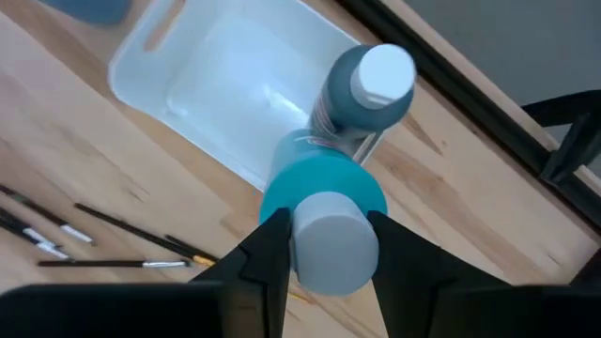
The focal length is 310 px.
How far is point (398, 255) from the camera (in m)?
0.075
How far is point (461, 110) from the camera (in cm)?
31.3
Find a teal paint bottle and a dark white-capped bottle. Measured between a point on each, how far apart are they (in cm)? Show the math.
Teal paint bottle: pixel (320, 184), depth ≈ 11.2 cm
Dark white-capped bottle: pixel (366, 97), depth ≈ 14.9 cm
Offset across the image ≈ 4.8 cm
Depth offset = 14.9 − 11.2 = 3.7 cm
Distance = √(offset across the image² + depth offset²) = √(4.8² + 3.7²) = 6.1 cm
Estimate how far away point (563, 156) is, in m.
0.285
